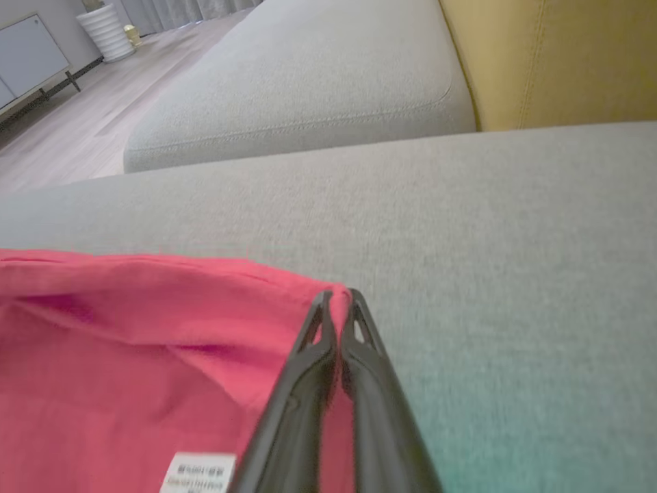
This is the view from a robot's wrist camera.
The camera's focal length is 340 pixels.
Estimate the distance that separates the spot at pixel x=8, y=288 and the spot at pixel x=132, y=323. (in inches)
2.1 in
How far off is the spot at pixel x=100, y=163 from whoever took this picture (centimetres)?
142.8 cm
